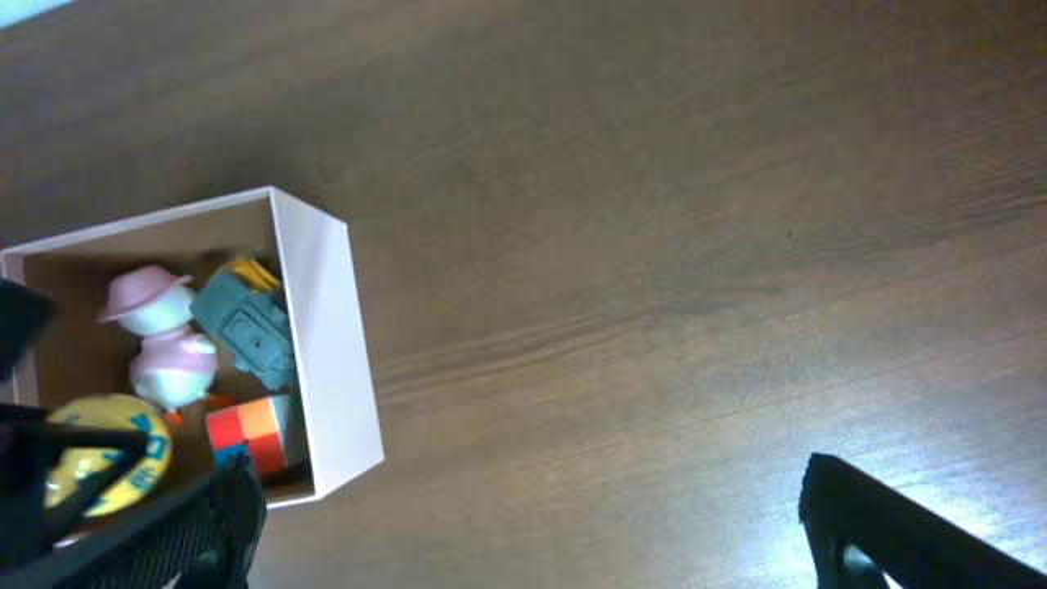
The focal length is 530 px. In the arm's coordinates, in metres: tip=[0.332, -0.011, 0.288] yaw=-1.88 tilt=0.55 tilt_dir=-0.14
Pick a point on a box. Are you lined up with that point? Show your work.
Box: at (259, 223)
Spot straight below the gripper: (561, 385)
Error right in the image: about -0.208 m
Error up in the image: about 0.112 m
Image right, in the arm's axes = (cos(yaw), sin(yaw)) = (cos(-1.88), sin(-1.88)) = (-0.304, -0.953)
Image up, in the arm's axes = (-sin(yaw), cos(yaw)) = (0.953, -0.304)
Move = error right * image right + error up * image up = -0.208 * (-0.304, -0.953) + 0.112 * (0.953, -0.304) = (0.170, 0.164) m
Goal = tip + move = (0.332, -0.011) + (0.170, 0.164) = (0.502, 0.153) m
Length of the move = sqrt(0.170^2 + 0.164^2) = 0.236 m
Lined up (within 0.02 m)? 0.236 >= 0.02, so no
